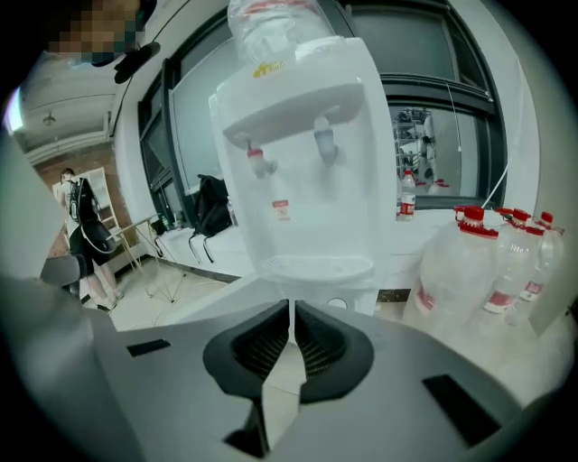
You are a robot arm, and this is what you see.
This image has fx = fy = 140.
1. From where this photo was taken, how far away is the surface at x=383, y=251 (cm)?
22.6 centimetres.
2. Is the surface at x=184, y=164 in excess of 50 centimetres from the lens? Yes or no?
yes
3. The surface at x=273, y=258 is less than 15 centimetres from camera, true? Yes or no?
no
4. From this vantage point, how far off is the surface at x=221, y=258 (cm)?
Looks like 92.7 centimetres.
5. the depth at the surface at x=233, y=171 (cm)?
Somewhere near 25.7 centimetres.
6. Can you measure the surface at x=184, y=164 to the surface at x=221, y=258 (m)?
Roughly 1.225 metres in a straight line.
